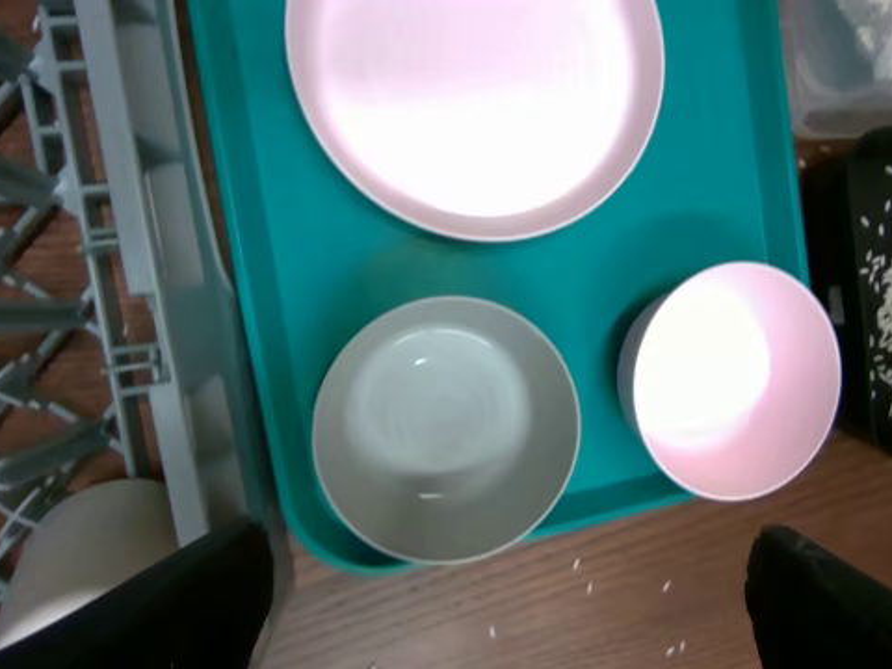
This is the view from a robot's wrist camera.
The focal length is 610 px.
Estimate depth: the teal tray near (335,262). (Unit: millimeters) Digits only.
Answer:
298
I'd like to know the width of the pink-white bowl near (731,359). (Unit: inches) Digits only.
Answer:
4.5
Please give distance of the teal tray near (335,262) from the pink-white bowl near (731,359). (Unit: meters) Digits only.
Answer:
0.225
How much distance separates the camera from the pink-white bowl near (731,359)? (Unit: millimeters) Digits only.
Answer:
348
